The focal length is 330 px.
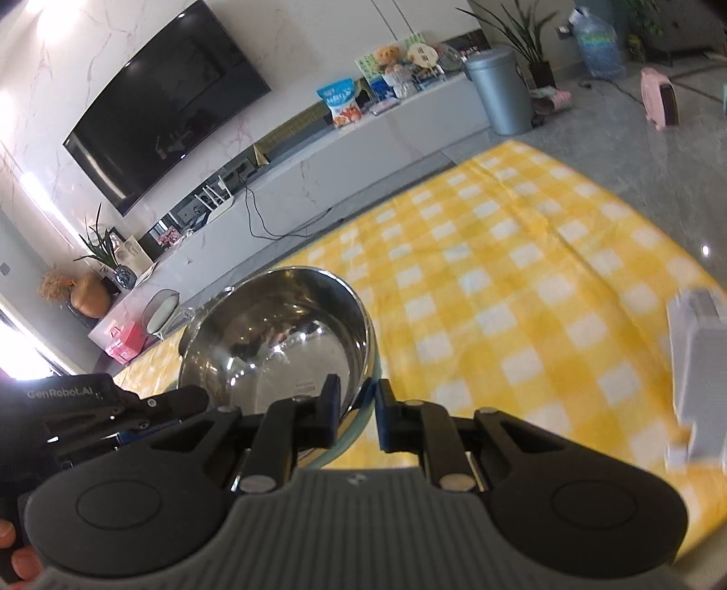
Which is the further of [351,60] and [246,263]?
[246,263]

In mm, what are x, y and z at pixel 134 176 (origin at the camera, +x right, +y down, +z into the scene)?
(-1306, -757, 1574)

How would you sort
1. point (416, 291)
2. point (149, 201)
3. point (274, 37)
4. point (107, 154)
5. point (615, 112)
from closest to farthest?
1. point (416, 291)
2. point (615, 112)
3. point (274, 37)
4. point (107, 154)
5. point (149, 201)

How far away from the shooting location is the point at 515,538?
0.131 ft

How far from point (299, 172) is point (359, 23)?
884 mm

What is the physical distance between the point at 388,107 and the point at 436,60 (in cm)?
39.3

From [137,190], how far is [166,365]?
1.61 m

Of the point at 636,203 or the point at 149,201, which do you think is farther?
the point at 149,201

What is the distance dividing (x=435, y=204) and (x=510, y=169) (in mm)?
126

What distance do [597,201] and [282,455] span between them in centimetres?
40.9

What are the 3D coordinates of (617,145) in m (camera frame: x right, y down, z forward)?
(1.001, -0.620, 0.915)

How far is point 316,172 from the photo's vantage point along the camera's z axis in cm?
158.7

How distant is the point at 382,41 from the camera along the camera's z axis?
4.504ft

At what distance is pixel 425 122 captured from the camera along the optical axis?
1461 mm

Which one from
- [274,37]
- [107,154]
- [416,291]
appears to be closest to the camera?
[416,291]

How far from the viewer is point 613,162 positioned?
2.876 ft

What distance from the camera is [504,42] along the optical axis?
4.439ft

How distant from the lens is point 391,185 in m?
1.54

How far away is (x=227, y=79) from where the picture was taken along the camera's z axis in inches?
52.92

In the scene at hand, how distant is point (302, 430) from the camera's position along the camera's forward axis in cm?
8.9

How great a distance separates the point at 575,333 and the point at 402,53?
174.1 cm

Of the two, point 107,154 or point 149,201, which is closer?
point 107,154

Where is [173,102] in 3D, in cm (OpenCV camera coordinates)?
(-97.2, -106.9, 136.2)
